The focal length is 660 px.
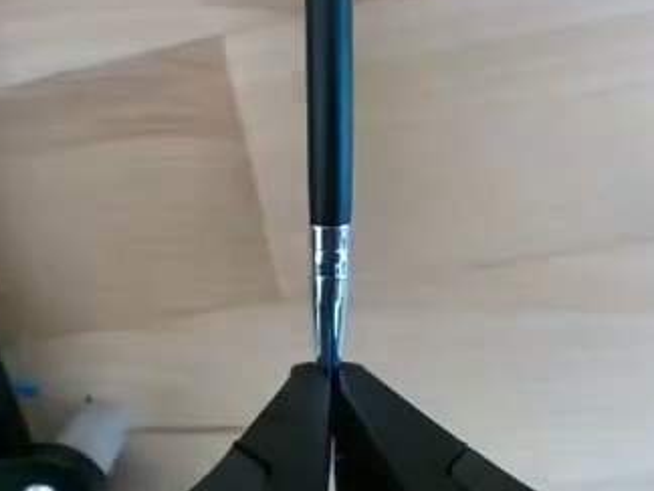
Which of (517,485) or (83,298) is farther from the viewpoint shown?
(83,298)

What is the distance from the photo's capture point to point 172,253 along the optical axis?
0.373 ft

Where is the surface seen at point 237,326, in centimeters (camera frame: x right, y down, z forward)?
(-1.7, 1.5, 11.7)

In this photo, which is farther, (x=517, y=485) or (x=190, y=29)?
(x=190, y=29)

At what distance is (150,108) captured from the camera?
0.106 m

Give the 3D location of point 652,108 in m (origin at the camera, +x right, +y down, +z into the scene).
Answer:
(0.049, -0.021, 0.105)

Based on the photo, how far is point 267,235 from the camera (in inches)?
4.43

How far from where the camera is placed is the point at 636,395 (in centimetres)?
12.0

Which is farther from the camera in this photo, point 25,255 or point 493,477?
point 25,255

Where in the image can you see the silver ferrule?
[330, 273]

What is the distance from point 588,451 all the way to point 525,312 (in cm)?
3.1

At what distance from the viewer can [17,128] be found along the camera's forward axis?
0.107 meters

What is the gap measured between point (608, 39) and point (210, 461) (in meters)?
0.101

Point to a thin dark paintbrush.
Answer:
(323, 91)

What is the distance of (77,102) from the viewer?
0.106 metres

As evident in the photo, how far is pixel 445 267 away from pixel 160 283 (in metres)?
0.050

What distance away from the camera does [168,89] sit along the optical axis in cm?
10.6

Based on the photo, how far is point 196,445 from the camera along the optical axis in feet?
0.411
